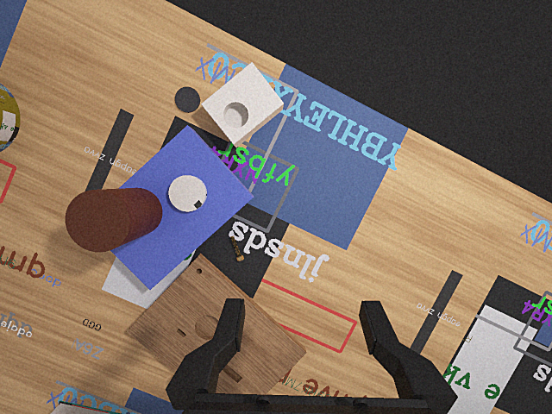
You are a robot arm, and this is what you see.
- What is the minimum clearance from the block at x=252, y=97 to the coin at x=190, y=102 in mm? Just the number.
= 8
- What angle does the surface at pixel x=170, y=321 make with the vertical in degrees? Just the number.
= 90
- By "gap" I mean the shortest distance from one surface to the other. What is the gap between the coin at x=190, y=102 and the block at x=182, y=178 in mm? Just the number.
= 17
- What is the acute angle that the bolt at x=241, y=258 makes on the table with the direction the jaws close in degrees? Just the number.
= 70
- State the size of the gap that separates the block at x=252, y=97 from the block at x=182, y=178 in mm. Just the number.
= 20
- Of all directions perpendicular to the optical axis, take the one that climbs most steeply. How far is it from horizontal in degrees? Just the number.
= 6
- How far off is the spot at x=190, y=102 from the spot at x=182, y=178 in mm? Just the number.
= 81
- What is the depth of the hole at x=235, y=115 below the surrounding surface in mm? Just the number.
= 12
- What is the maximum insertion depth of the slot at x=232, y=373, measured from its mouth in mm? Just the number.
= 5
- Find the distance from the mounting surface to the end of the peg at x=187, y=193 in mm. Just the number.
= 7
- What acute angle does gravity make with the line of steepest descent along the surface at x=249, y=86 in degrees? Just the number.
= 90
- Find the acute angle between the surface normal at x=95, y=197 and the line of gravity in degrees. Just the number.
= 0
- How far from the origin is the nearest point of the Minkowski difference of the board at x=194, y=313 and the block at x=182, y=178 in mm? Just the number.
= 7
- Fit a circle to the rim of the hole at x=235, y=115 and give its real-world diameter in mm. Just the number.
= 23
